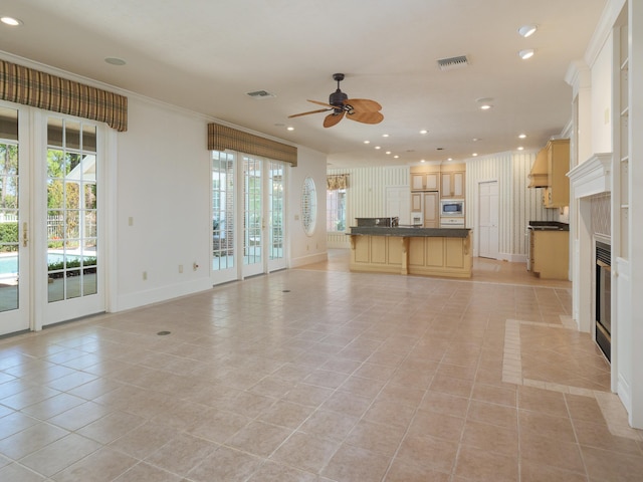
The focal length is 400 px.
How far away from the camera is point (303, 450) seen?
2.06 metres

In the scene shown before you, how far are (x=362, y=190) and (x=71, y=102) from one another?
396 inches

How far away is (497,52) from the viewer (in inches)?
156

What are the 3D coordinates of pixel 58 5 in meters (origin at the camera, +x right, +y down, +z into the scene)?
(-2.01, -1.80, 3.05)

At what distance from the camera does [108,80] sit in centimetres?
470

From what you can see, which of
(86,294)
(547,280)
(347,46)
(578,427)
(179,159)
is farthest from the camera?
(547,280)

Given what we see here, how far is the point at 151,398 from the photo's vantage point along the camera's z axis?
266cm

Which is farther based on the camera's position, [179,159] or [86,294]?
[179,159]

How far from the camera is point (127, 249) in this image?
5.22m

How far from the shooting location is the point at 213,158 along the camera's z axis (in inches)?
268

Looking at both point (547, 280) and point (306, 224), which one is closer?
point (547, 280)

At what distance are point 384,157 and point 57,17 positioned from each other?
28.3ft

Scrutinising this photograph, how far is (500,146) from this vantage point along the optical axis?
9297 mm

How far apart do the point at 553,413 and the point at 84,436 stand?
2736 mm

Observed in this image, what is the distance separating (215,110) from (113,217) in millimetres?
2283

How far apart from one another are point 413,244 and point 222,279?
3890mm

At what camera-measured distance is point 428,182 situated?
12.1 meters

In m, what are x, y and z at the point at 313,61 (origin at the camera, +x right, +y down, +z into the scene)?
(-0.08, -1.87, 4.16)

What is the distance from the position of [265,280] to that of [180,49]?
4461mm

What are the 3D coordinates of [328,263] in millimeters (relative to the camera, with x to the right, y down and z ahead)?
(164, 567, 9992)

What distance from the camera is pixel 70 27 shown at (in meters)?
3.39

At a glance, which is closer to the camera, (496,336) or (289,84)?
(496,336)

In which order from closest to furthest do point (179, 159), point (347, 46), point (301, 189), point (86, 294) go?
point (347, 46)
point (86, 294)
point (179, 159)
point (301, 189)
